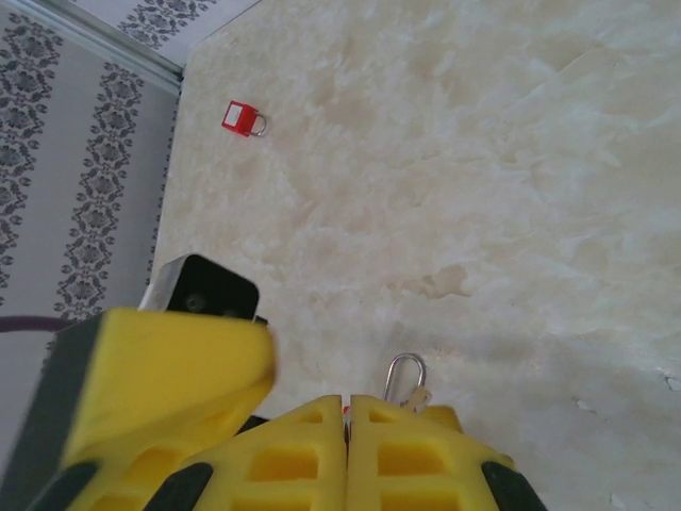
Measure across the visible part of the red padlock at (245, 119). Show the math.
Physical size ≈ 3.8 cm
Edge pixels: (240, 133), (251, 106)
Size in pixels = √((251 − 240)² + (133 − 106)²) = 29 px
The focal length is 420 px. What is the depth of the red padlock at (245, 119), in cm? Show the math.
Distance = focal length × physical size / size in pixels = 420 × 3.8 / 29 = 55.0 cm
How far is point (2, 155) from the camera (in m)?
0.602
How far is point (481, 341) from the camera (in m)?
0.316
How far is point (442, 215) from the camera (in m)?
0.358
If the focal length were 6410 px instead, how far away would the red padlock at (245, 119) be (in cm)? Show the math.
Distance = focal length × physical size / size in pixels = 6410 × 3.8 / 29 = 839.9 cm
